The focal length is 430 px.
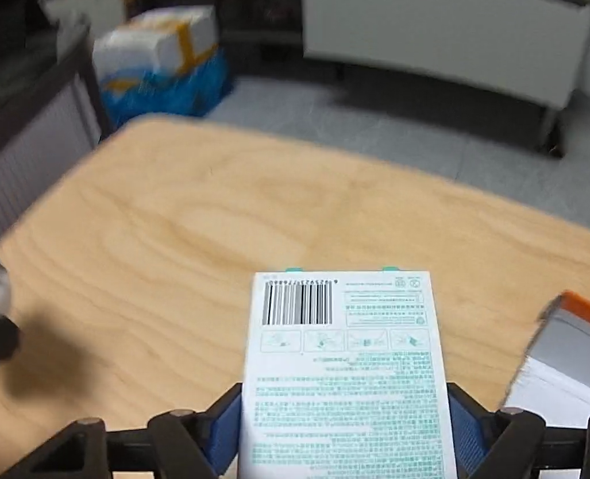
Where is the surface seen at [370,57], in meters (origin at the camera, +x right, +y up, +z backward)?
(0.163, 0.422, -0.908)

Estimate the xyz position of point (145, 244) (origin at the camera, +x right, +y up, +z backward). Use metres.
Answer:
(-0.093, -0.002, -0.254)

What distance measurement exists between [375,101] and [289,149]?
3.007ft

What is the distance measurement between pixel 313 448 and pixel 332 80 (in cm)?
127.1

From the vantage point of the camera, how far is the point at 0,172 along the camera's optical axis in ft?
1.34

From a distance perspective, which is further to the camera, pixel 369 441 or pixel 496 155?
pixel 496 155

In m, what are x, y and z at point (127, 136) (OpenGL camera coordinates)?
(-0.151, 0.094, -0.354)

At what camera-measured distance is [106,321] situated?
215mm

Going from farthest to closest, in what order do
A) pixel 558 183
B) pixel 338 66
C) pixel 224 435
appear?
pixel 338 66 → pixel 558 183 → pixel 224 435

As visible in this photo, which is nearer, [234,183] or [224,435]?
[224,435]

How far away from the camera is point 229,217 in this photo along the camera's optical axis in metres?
0.27

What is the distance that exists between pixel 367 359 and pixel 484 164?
0.96 meters

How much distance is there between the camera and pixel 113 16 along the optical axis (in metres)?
1.09

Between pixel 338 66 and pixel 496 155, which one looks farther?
pixel 338 66

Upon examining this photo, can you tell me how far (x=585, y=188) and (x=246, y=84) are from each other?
3.317 feet

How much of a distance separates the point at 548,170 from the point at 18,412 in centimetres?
111.2

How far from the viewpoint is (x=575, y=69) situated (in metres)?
0.71

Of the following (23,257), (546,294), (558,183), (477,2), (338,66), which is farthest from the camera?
(338,66)

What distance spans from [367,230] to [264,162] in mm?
98

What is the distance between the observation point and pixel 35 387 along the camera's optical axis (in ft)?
0.61

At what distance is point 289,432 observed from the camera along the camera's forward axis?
102mm

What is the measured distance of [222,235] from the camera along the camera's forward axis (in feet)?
0.83

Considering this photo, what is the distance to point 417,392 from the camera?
106 mm
